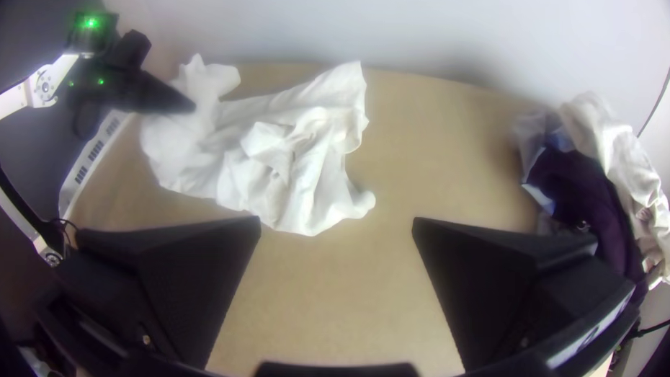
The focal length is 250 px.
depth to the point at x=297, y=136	29.5 cm
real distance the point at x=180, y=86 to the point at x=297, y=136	17.1 cm
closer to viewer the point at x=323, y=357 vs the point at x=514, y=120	the point at x=323, y=357
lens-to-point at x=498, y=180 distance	28.2 cm
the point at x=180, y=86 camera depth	25.1 cm
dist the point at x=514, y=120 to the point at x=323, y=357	43.9 cm
